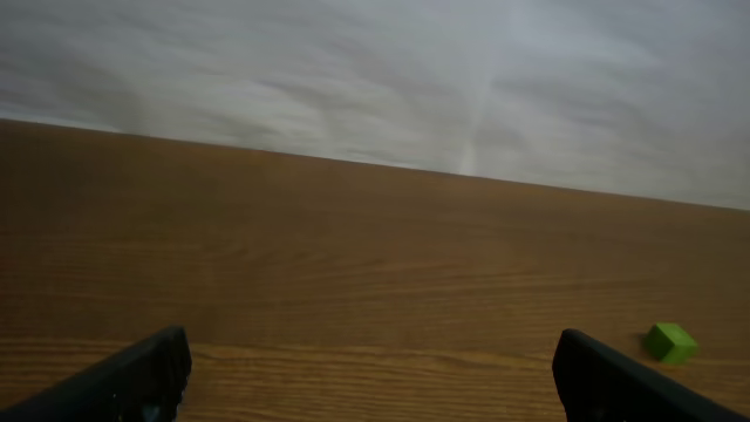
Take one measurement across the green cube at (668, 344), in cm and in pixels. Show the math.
Real size ≈ 3.6 cm
Edges: (656, 357), (683, 330)
Apparent size = √((683 - 656)² + (357 - 330)²) = 38 px
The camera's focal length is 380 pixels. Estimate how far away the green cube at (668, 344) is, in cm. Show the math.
Depth = focal length · real size / apparent size = 380 · 3.6 / 38 = 36.0 cm
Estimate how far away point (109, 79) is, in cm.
55.3
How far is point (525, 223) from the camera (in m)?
0.556
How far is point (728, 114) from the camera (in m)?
0.666
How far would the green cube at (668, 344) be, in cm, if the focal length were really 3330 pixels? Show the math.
Depth = focal length · real size / apparent size = 3330 · 3.6 / 38 = 315.5 cm
